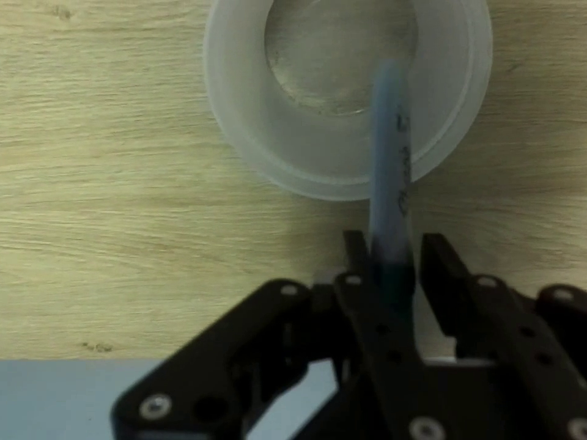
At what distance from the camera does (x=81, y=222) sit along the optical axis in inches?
12.57

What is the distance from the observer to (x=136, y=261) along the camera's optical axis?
333 millimetres

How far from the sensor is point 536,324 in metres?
0.098

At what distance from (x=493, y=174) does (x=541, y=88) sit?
56 mm

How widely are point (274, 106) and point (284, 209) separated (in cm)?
7.8

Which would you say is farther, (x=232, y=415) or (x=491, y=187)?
(x=491, y=187)

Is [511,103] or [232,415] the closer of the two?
[232,415]

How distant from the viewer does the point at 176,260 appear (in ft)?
1.087

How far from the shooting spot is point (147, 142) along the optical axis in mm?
288

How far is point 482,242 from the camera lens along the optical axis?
30.6cm

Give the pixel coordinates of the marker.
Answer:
(392,159)

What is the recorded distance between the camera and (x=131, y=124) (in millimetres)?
282

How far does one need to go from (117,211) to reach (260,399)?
240 mm

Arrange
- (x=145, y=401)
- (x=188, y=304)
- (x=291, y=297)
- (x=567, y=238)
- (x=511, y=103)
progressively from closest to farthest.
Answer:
1. (x=145, y=401)
2. (x=291, y=297)
3. (x=511, y=103)
4. (x=567, y=238)
5. (x=188, y=304)

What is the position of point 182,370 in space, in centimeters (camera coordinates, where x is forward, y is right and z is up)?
(9.1, -2.2, -3.0)

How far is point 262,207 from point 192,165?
0.053 m

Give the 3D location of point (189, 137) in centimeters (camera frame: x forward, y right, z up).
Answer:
(28.5, -6.6, 5.2)

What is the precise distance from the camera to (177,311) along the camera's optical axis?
35.5 cm
